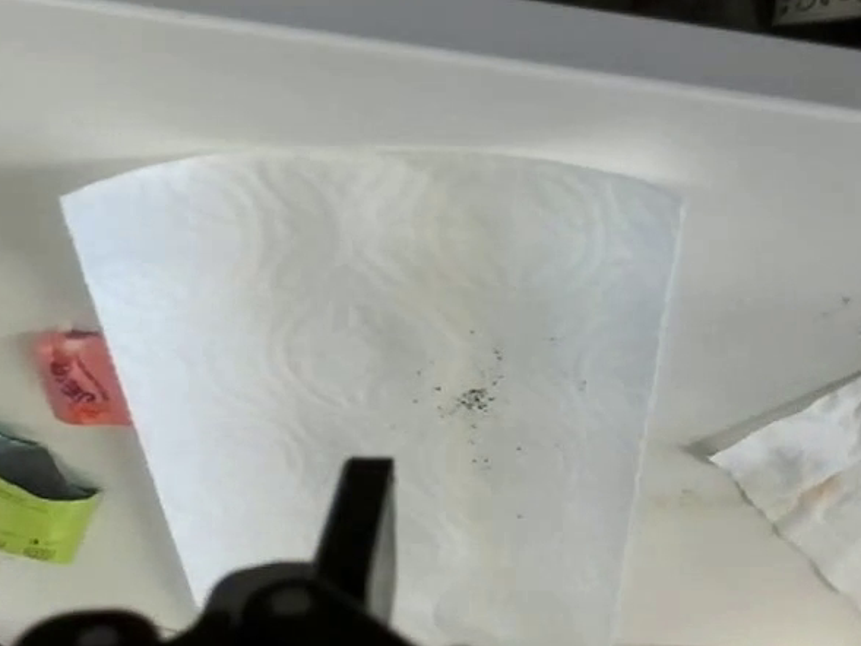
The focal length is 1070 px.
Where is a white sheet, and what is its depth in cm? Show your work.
Pixel: (367, 306)
Endpoints: (108, 345), (650, 437)
Size in pixels = sqrt((650 - 108)^2 + (437 - 345)^2) = 550 px
Actual size ≈ 17.9 cm
Depth = focal length * actual size / size in pixels = 1070 * 17.9 / 550 = 34.8 cm
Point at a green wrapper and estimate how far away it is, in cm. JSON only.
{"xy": [16, 502], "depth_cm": 39.5}
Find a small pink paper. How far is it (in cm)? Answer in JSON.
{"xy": [81, 377], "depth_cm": 35.5}
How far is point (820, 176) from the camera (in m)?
0.31
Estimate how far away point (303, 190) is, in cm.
31.1
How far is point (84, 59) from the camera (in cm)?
28.2
